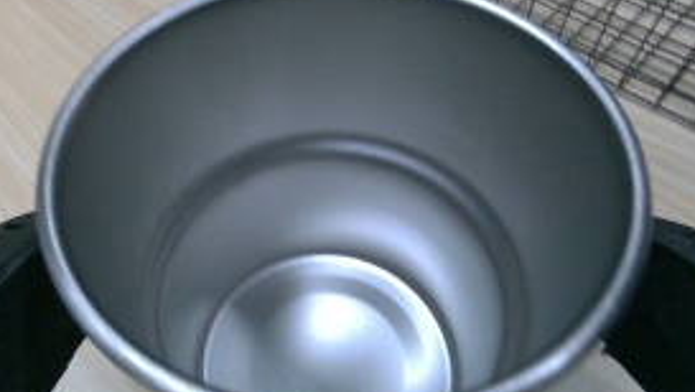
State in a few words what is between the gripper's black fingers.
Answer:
A round metal container.
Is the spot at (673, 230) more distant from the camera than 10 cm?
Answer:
No.
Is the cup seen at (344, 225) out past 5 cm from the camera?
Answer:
Yes.
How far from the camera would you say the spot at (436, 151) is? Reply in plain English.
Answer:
9.9 cm or so.
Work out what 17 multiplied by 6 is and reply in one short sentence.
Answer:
17 multiplied by 6 is 102.
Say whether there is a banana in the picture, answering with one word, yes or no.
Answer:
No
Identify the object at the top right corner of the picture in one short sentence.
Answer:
It is a dark wire rack or grid.
